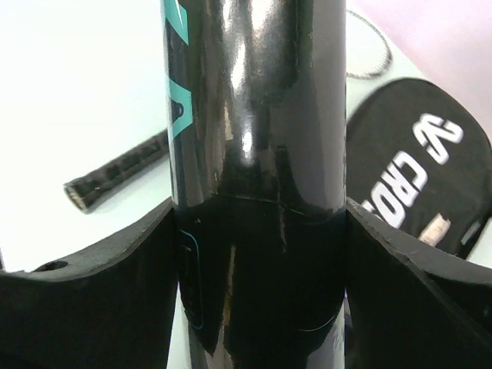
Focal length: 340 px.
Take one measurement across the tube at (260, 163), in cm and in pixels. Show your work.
Actual span ~ 5.9 cm
Edges: (171, 163), (344, 163)
Apparent span = 344 - 171 = 173 px
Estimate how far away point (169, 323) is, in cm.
11.5
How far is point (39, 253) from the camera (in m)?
0.265
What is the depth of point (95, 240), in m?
0.284
